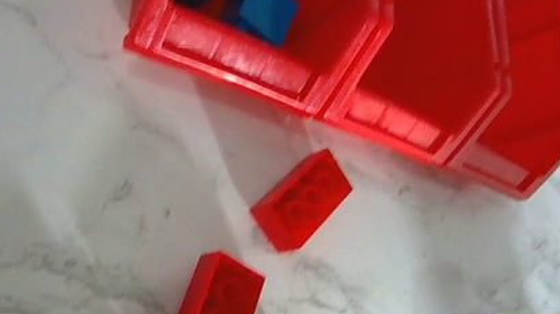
Please report the distance between the lens and the red lego at (x=290, y=214).
About 30.1 centimetres.
The red lego at (x=290, y=214) less wide than 2 centimetres? Answer yes or no.
No.
What's the z-distance of the blue lego at (x=263, y=10) from the camera?
About 29.8 centimetres.
